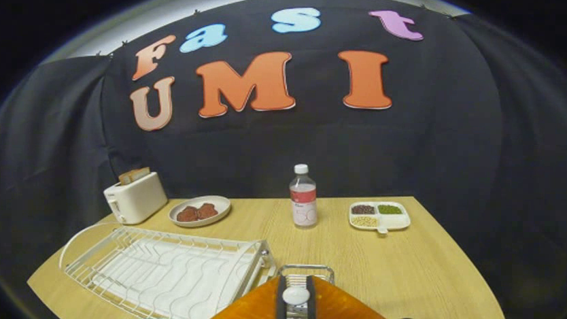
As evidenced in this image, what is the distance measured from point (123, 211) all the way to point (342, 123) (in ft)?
2.631

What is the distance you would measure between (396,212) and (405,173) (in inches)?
10.18

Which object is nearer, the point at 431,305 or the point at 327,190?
the point at 431,305

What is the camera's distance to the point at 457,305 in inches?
7.69

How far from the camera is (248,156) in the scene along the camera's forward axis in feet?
2.734

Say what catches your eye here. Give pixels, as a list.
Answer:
- spoon (296, 294)

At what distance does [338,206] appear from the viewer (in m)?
0.640

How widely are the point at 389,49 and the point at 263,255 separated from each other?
0.810m

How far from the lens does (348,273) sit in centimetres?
33.8

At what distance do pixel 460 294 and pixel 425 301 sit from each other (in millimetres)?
77

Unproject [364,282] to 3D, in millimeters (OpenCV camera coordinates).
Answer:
(140, 235, 307)

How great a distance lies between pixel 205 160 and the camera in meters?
0.872

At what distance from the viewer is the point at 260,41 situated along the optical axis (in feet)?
2.304

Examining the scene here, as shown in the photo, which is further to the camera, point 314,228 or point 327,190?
point 327,190

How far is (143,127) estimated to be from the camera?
0.900 m

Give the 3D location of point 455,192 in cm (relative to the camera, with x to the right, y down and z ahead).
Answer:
(68.0, 10.9, 68.2)

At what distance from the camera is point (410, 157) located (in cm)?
70.9

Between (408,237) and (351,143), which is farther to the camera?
(351,143)
